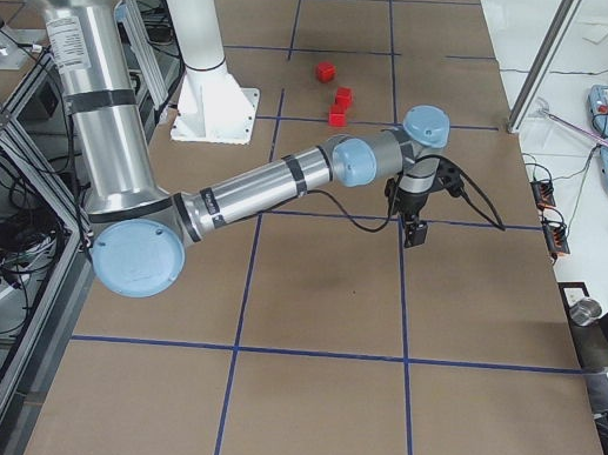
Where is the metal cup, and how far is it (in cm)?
(582, 313), 108.4 cm
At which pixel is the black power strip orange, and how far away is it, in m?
(542, 191), 1.385 m
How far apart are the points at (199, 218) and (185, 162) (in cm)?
66.9
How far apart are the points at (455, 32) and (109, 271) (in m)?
1.703
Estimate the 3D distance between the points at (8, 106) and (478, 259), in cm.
169.2
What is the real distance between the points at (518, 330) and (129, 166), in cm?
93.0
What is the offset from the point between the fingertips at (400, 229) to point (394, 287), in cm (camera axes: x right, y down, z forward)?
1.1, 14.9, 13.8
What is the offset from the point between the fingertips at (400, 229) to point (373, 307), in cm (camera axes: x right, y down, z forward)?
-4.7, 19.5, 10.7
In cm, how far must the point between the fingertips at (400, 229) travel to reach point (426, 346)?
28.9
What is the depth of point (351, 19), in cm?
184.8
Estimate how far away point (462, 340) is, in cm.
103.5
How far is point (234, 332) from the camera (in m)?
1.047
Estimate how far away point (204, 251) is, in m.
1.178
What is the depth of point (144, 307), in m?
1.085
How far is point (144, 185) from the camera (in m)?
0.608
